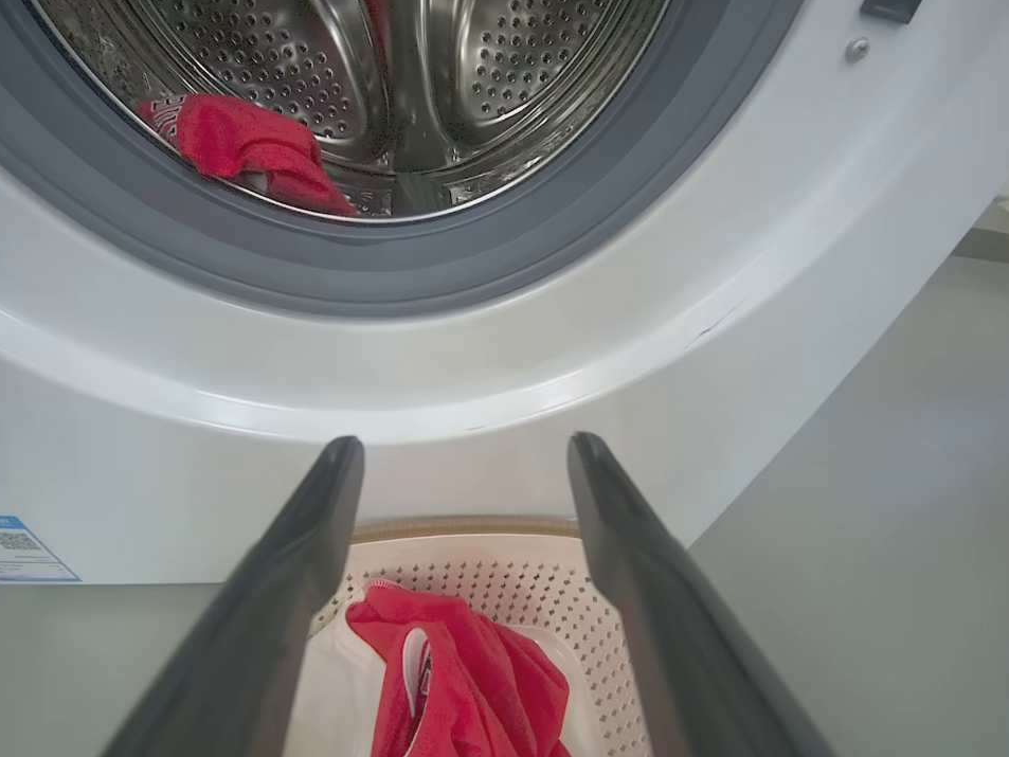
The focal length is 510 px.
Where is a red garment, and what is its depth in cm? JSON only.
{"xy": [235, 137], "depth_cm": 25.5}
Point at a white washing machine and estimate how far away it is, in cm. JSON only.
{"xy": [94, 336], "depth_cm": 24.5}
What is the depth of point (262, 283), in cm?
23.8
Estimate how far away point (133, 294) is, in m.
0.23
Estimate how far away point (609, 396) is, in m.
0.29
